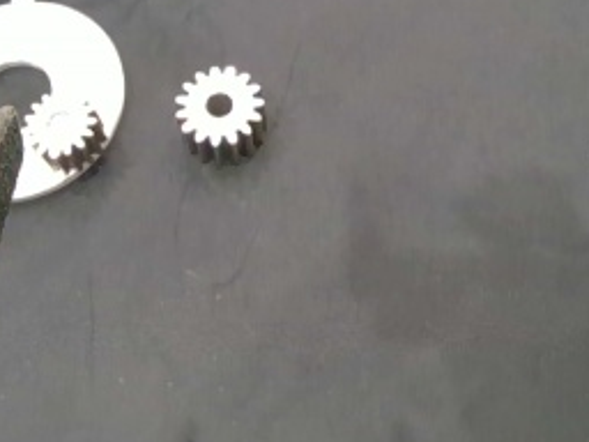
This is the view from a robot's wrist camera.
[request] Is the surface at x=583, y=362 more distant from the camera than 30 centimeters? Return JSON.
[reply] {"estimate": true}
[request] Checking: how far is the surface at x=376, y=113 from my camera right now? Report lengths in cm. Round it. Return JSON.
[reply] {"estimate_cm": 45}
[request] Could you estimate how far the surface at x=143, y=44 is from the camera? Report lengths in cm. Round it. Return JSON.
[reply] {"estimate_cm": 47}
[request] Quick one: depth of the surface at x=332, y=84? Report lengths in cm. Round it. Return JSON.
[reply] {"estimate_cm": 46}
[request] Could you estimate how far the surface at x=505, y=196 is from the camera? Report lengths in cm. Round it. Return JSON.
[reply] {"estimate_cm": 44}
